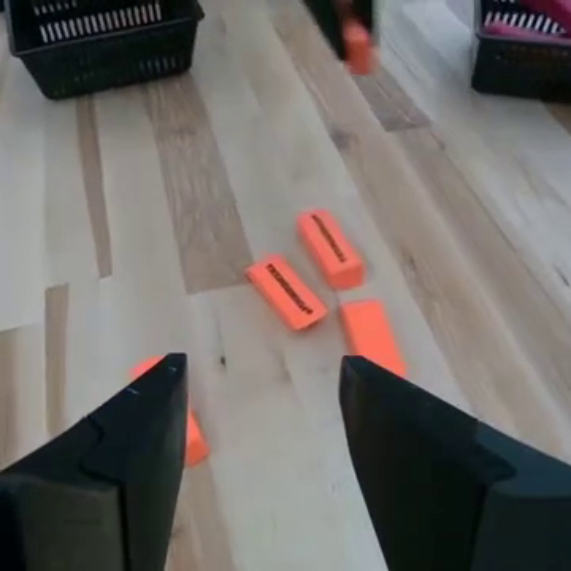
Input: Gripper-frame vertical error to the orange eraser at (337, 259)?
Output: 3.8 cm down
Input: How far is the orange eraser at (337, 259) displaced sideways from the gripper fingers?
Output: 6.2 cm right
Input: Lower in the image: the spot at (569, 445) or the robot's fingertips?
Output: the spot at (569, 445)
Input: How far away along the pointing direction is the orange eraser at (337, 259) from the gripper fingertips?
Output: 20.5 cm
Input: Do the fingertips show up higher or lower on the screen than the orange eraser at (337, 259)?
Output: lower
